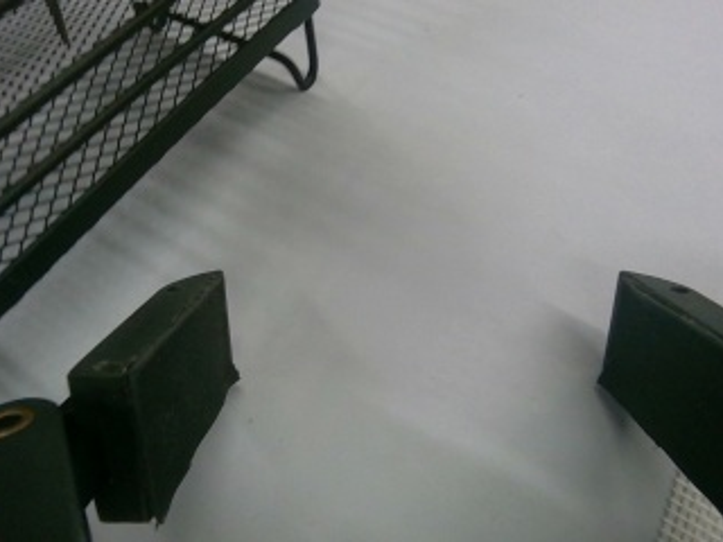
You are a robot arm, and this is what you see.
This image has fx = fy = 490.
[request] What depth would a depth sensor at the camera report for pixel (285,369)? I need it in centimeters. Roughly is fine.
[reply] Roughly 13cm.
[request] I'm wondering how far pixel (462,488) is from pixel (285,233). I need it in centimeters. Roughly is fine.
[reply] I get 9cm.
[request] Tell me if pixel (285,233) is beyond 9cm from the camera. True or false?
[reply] True
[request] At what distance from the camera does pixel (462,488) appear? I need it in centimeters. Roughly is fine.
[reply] 11cm, roughly.
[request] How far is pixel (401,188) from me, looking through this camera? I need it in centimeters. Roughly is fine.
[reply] Roughly 15cm.
